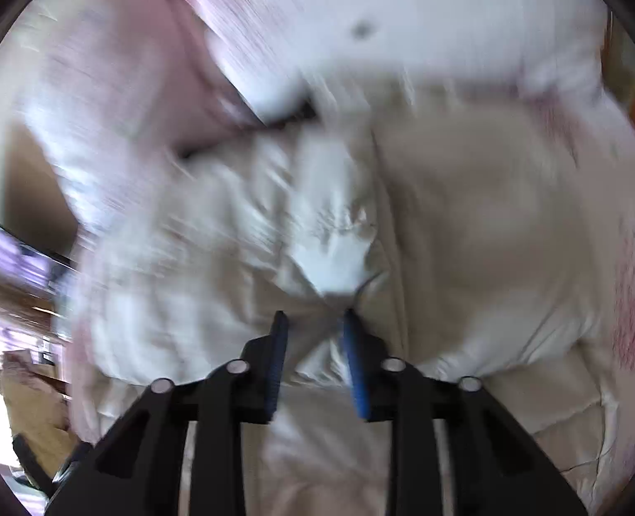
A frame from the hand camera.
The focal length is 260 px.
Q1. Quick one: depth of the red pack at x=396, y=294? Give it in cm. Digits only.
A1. Not found

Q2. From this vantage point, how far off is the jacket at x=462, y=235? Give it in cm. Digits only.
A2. 13

